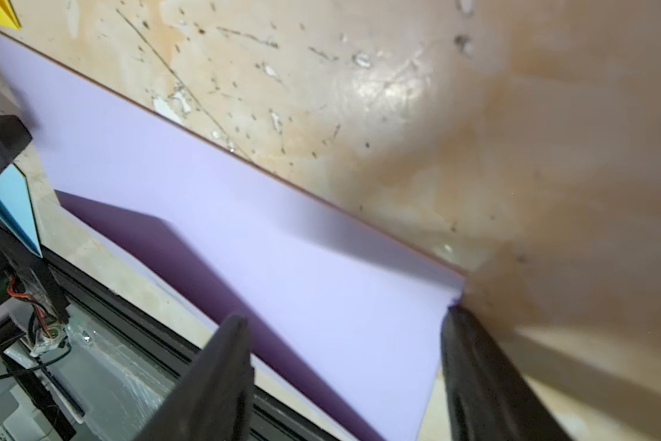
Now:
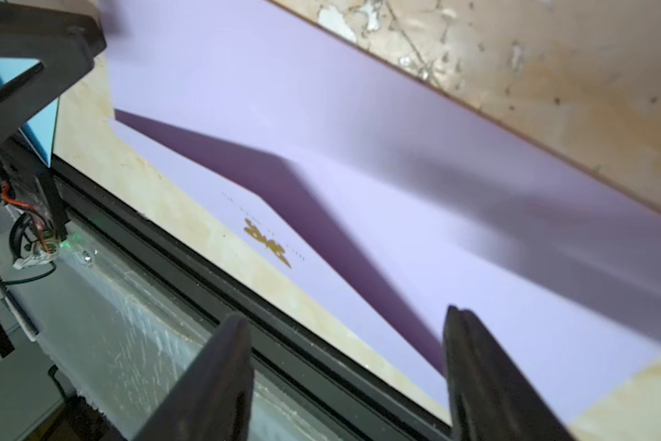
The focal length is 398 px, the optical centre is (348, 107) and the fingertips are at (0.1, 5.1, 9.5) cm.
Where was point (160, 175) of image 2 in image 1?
[109, 253]
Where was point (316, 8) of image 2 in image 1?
[150, 99]
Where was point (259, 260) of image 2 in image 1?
[196, 321]
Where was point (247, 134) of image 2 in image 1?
[134, 201]
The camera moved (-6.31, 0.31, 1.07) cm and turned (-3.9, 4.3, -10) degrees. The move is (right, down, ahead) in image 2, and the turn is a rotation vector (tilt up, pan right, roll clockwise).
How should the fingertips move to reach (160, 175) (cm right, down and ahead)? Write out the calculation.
Same point in image 1: (109, 253)
Lens distortion: small
Corrected for the turn = (109, 253) rotated by (3.9, -4.3, 10) degrees = (51, 182)
Disparity in x = 51 - 160 = -109 px
Pixels from centre = 51 - 348 = -297 px
Depth = (focal length * move right - pixels from centre * move ahead) / disparity = (398 * (-6.31) - (-297) * 1.07) / (-109) = (-2511.38 - (-317.79)) / (-109) = -2193.59 / (-109) = 20.1 cm
Right of the camera ~ -9.5 cm
Down from the camera ~ 3.2 cm
Offset = (right, down, depth) - fingertips = (-9.5, 3.2, 20.1) - (0.1, 5.1, 9.5) = (-9.6, -1.9, 10.6) cm
Between the fingers? no
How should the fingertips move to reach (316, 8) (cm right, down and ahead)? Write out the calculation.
Same point in image 1: (150, 99)
Lens distortion: small
Corrected for the turn = (150, 99) rotated by (3.9, -4.3, 10) degrees = (117, 32)
Disparity in x = 117 - 316 = -199 px
Pixels from centre = 117 - 348 = -231 px
Depth = (focal length * move right - pixels from centre * move ahead) / disparity = (398 * (-6.31) - (-231) * 1.07) / (-199) = (-2511.38 - (-247.17)) / (-199) = -2264.21 / (-199) = 11.4 cm
Right of the camera ~ -0.9 cm
Down from the camera ~ -2.6 cm
Offset = (right, down, depth) - fingertips = (-0.9, -2.6, 11.4) - (0.1, 5.1, 9.5) = (-1.0, -7.7, 1.9) cm
Between the fingers? no
